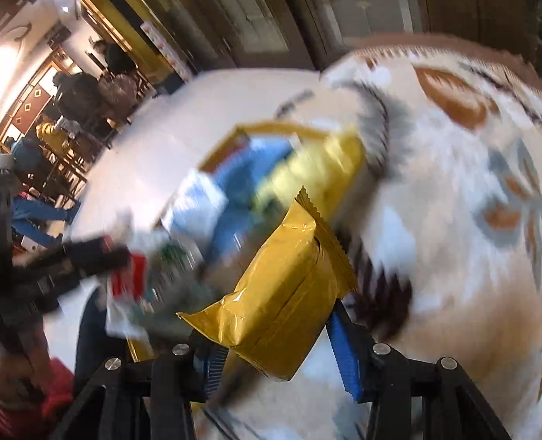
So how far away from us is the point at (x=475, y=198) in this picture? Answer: 6.8 inches
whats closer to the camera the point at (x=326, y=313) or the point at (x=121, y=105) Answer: The point at (x=326, y=313)
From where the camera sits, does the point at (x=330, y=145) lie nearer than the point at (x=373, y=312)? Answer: No
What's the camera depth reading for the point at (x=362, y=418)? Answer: 5.4 inches
